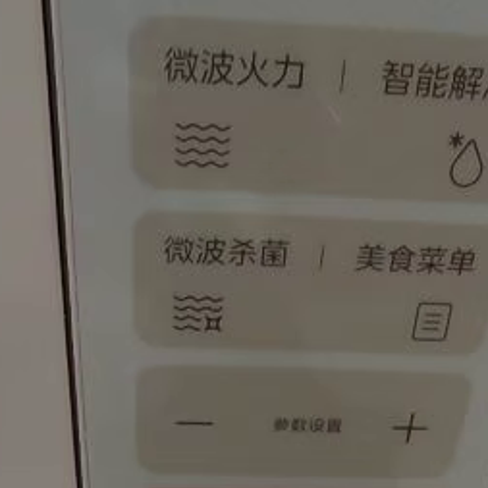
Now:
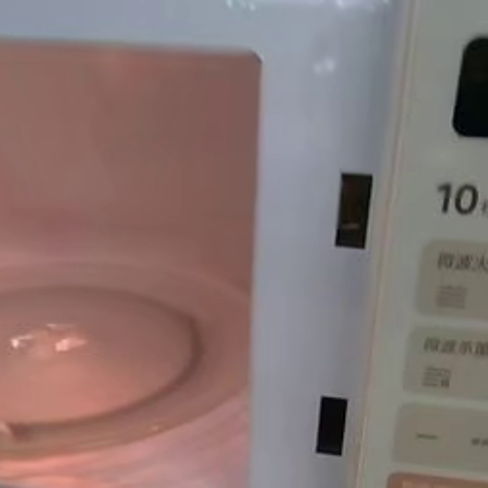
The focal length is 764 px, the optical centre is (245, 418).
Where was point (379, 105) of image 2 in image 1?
out of view
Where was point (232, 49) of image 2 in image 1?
out of view
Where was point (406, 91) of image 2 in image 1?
out of view
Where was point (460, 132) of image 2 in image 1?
out of view
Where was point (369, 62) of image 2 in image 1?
out of view
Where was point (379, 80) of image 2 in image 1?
out of view
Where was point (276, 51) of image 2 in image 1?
out of view
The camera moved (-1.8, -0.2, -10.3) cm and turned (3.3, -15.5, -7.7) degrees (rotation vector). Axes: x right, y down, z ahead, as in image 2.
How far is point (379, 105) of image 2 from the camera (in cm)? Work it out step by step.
Match in image 1: out of view, so can't triangulate
Depth ≈ 22.1 cm
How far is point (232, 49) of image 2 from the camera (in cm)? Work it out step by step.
Match in image 1: out of view, so can't triangulate
Depth ≈ 22.0 cm
